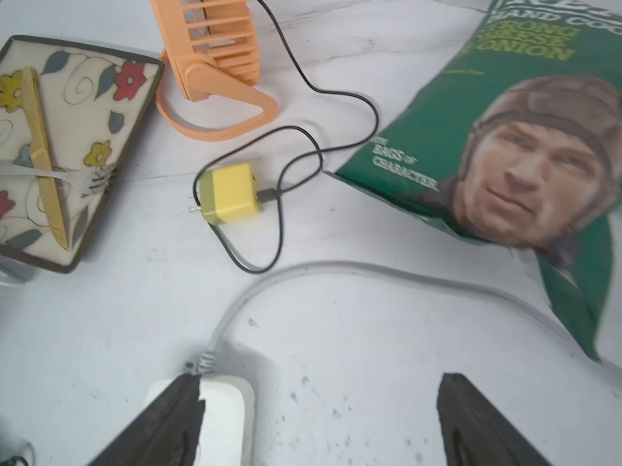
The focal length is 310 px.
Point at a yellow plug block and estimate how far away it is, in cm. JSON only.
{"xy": [227, 184], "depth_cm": 25.6}
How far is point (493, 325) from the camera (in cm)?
22.9
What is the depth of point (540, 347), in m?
0.222
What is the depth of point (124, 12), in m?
0.372
